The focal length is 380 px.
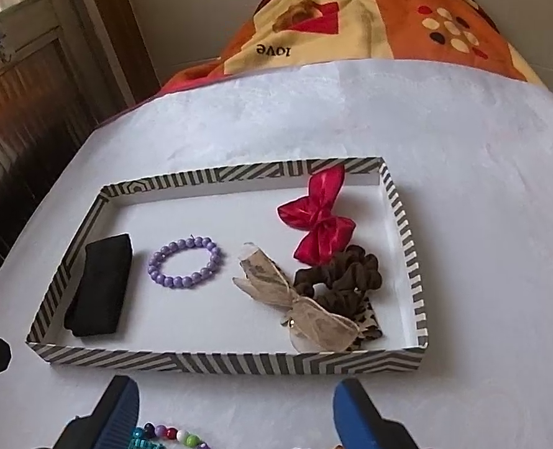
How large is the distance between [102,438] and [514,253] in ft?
1.225

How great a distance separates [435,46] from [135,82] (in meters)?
0.677

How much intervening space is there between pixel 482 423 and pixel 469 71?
1.564 feet

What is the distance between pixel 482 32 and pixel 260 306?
64.1 cm

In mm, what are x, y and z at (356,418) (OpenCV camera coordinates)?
(23, 51, 92)

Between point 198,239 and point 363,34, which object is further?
point 363,34

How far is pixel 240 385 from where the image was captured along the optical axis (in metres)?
0.263

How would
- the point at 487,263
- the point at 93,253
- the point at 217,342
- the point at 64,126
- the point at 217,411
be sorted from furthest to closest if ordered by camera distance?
the point at 64,126, the point at 93,253, the point at 487,263, the point at 217,342, the point at 217,411

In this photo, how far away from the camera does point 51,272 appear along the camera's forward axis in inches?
15.04

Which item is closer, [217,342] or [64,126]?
[217,342]

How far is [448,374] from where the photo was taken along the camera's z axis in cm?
24.8

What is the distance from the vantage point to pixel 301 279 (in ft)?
0.994

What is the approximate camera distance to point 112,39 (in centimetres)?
75.1

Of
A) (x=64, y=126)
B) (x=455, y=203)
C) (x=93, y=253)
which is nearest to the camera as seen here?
(x=93, y=253)

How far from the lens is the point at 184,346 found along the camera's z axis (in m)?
0.293

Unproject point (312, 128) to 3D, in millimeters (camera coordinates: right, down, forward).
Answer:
(47, -124, 481)

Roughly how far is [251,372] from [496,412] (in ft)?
0.616

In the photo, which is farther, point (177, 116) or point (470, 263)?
point (177, 116)

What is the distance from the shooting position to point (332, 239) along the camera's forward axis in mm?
324

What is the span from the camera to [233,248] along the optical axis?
1.213 ft

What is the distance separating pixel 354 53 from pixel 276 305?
1.334 ft

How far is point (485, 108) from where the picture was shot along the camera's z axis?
46.0cm

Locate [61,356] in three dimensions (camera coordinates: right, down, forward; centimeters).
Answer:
(-18.3, 10.9, 27.4)
